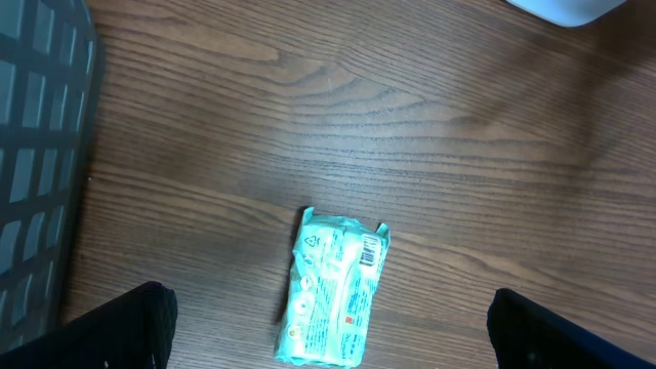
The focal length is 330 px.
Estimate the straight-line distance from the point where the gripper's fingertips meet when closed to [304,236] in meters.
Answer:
0.17

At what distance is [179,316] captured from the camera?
0.897 feet

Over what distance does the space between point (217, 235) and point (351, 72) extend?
17.6 centimetres

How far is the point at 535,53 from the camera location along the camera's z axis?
1.016 feet

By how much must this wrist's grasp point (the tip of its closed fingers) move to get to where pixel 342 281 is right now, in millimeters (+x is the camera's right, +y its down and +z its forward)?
(12, 43, 172)

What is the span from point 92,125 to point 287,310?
0.20m

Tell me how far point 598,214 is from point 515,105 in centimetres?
14.6

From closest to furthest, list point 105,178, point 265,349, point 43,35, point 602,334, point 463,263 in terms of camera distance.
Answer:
point 43,35
point 105,178
point 265,349
point 463,263
point 602,334

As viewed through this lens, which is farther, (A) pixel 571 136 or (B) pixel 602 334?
(B) pixel 602 334

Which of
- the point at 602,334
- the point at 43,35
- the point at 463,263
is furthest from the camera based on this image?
the point at 602,334

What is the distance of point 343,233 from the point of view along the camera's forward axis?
26.9 centimetres

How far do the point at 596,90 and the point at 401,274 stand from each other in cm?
26.3

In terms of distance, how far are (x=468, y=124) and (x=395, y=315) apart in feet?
0.61

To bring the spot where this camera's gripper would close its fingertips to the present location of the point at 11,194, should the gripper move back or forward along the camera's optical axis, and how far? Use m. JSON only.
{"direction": "forward", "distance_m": 0.059}

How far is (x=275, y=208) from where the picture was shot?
28.0cm

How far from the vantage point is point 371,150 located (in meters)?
0.29

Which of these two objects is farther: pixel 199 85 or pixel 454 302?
pixel 454 302

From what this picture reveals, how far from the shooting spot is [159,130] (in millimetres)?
260

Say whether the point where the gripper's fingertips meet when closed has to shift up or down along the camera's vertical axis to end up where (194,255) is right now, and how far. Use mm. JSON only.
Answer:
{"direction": "down", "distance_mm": 24}

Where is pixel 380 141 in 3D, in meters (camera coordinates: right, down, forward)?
(0.045, -0.038, 0.291)

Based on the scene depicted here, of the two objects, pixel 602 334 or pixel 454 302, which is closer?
pixel 454 302

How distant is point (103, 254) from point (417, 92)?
29.2cm

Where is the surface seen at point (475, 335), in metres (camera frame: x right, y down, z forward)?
(0.142, 0.146, 0.322)

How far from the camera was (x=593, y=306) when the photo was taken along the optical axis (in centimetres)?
34.3

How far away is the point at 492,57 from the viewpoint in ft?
0.99

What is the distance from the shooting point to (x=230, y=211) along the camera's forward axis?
27.4 cm

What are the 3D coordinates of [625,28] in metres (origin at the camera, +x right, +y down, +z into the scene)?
(0.290, -0.154, 0.323)
